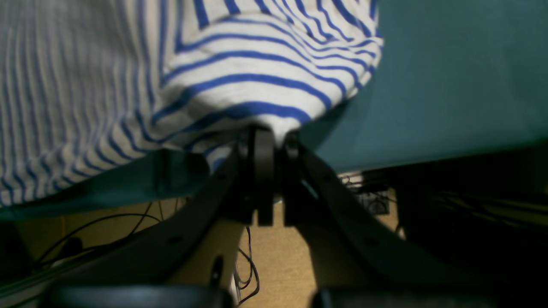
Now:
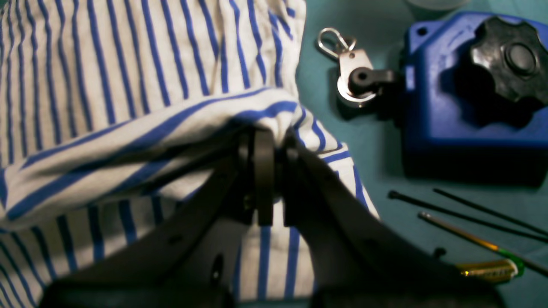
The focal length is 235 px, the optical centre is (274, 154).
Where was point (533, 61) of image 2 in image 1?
out of view
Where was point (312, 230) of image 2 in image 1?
on the gripper
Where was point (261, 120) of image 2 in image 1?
moved
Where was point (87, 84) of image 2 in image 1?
out of view
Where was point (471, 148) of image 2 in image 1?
out of view
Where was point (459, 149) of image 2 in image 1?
out of view
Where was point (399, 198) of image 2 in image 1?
out of view
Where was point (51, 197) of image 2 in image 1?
out of view
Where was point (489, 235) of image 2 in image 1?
out of view
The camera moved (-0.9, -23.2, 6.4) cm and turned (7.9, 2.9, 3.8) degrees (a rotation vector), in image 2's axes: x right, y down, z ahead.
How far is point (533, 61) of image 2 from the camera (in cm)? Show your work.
In image 1: out of view, so can't triangulate
Depth by eye ≈ 13.6 cm
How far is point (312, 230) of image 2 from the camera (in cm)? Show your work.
In image 1: it moves with the camera, so can't triangulate
Depth by eye ≈ 8.4 cm
